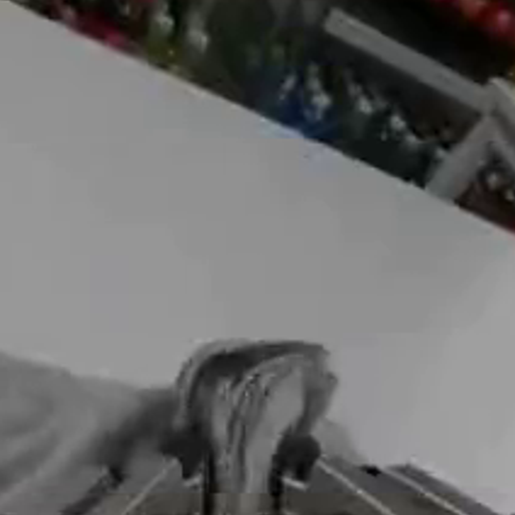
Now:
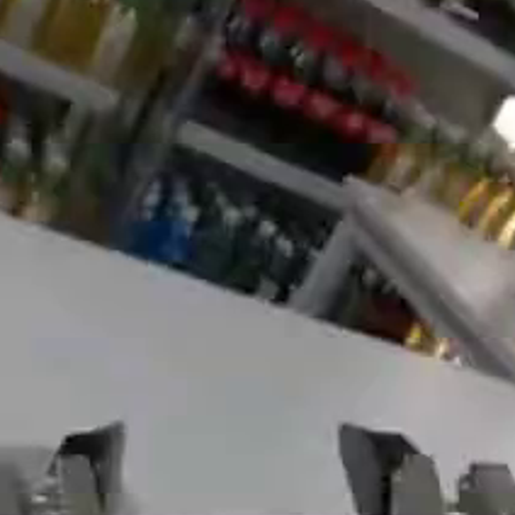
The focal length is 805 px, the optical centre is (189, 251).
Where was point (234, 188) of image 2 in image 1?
[367, 78]
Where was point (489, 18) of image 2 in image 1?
out of view
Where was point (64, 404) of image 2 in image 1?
[285, 274]
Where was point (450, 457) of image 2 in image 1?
out of view
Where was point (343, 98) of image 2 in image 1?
out of view
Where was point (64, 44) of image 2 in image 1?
out of view
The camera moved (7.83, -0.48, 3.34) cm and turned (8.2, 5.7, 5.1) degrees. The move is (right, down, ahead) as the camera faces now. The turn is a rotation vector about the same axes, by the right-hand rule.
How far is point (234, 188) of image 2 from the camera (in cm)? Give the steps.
In image 1: (367, 78)
Lens distortion: small
Without the rotation = (367, 78) rotated by (-8.2, -5.7, -5.1) degrees = (271, 186)
Shift in x = 271 - 234 = 37 px
Pixels from centre = 271 - 189 = 82 px
Depth = (focal length * move right - pixels from centre * move ahead) / shift = (805 * 7.83 - 82 * 3.34) / 37 = (6303.15 - 273.88) / 37 = 6029.27 / 37 = 163.0 cm
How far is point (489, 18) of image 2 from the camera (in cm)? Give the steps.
In image 1: out of view, so can't triangulate
Estimated depth ~ 155.3 cm
